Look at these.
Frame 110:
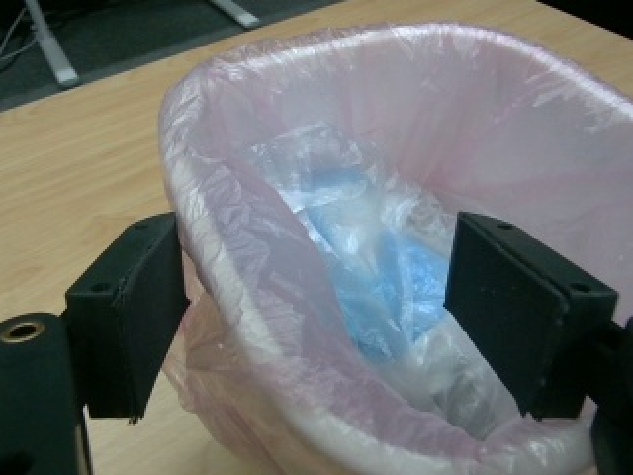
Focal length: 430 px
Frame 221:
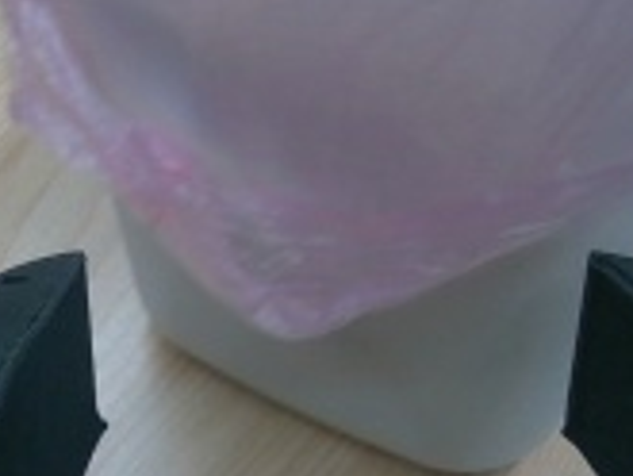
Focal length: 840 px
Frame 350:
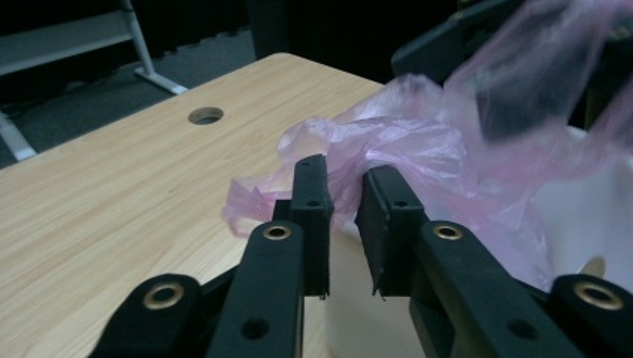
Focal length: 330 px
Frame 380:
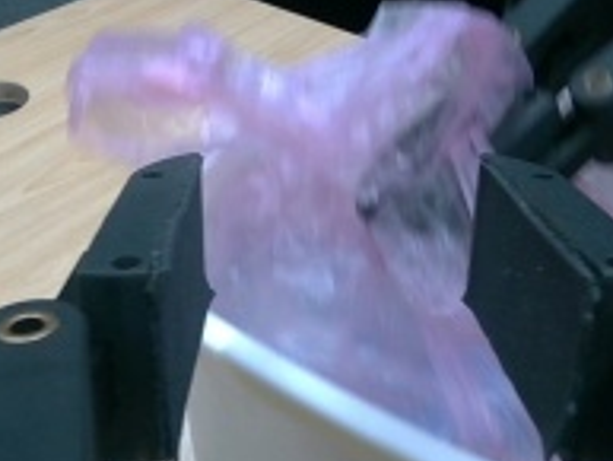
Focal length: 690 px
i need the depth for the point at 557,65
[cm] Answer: about 15.8 cm
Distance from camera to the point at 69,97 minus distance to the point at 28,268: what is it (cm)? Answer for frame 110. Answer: about 11.6 cm
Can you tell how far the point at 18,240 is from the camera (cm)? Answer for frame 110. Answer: about 27.0 cm
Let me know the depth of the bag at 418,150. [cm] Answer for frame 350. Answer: about 11.0 cm
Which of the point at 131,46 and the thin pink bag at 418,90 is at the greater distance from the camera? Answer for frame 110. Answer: the point at 131,46
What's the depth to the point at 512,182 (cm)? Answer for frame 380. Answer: about 9.7 cm
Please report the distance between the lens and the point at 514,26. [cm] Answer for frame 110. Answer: about 50.3 cm
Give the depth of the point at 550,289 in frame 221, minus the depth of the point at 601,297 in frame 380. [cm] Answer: 5.0 cm
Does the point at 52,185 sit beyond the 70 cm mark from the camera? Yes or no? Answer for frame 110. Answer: no
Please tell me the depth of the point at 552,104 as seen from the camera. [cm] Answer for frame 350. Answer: about 11.3 cm
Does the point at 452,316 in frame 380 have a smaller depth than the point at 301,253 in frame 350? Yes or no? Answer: no
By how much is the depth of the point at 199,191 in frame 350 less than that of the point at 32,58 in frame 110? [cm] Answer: 127.2 cm
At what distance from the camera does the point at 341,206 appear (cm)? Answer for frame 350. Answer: about 10.3 cm
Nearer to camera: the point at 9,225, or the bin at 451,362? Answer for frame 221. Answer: the bin at 451,362
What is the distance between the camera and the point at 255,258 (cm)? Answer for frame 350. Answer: about 6.3 cm
